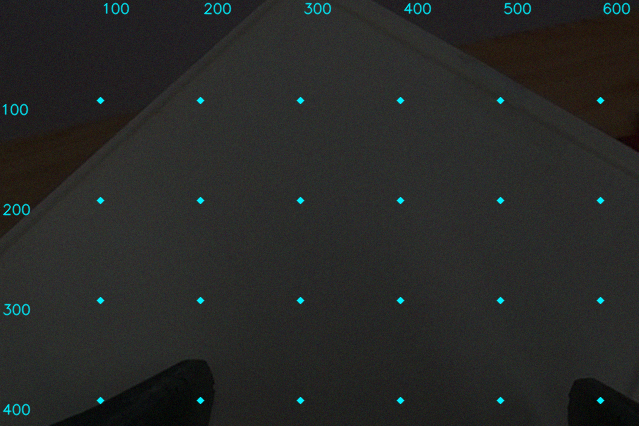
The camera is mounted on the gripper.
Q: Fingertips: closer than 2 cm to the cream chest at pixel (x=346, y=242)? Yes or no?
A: no
